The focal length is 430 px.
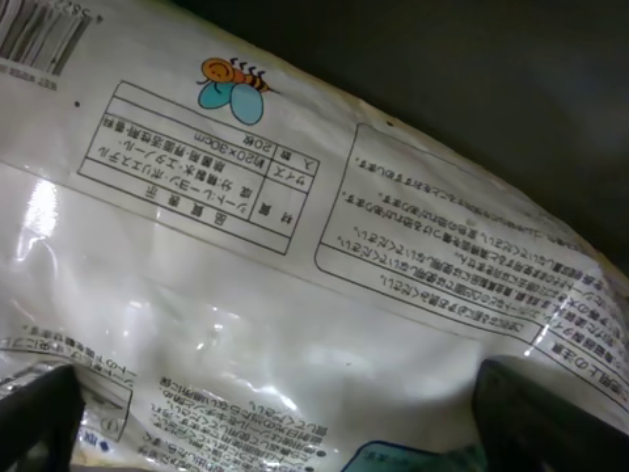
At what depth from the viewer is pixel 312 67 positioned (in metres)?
0.113

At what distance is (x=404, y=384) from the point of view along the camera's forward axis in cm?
9.2

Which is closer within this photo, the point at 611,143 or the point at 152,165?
the point at 152,165

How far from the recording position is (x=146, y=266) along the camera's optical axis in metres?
0.081

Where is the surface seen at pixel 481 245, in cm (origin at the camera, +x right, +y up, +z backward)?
(3.5, -0.2, -9.4)

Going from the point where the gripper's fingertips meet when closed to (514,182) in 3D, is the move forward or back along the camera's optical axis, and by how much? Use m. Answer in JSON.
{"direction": "forward", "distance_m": 0.033}

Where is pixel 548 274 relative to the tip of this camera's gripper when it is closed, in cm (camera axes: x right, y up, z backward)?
(5.9, 2.5, -0.2)

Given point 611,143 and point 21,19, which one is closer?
point 21,19

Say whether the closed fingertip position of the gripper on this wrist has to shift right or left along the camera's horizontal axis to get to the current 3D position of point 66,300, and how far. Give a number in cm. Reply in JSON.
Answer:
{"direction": "left", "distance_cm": 4.2}

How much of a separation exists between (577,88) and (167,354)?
0.419ft

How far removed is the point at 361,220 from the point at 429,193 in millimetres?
17

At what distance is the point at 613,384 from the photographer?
0.099 metres

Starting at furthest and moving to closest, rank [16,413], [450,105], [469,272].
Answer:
[450,105]
[469,272]
[16,413]

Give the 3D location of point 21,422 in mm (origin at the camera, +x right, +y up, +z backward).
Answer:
(-51, -33, -70)

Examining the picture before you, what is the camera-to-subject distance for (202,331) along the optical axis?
0.084 m

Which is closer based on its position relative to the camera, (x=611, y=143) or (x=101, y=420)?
(x=101, y=420)

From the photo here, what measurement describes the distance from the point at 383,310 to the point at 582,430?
37mm

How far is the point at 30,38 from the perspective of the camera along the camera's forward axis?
0.081 meters

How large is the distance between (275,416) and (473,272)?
0.051 m

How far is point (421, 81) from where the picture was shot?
0.387 ft

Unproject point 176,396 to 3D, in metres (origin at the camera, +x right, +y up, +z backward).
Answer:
(-0.028, -0.033, -0.085)

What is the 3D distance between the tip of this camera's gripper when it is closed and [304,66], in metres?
0.081

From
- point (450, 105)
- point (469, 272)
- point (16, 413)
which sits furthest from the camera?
point (450, 105)

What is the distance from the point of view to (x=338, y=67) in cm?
11.4

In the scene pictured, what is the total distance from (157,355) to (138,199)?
0.103 feet

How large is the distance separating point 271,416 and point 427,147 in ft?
0.223

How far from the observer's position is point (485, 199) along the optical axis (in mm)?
98
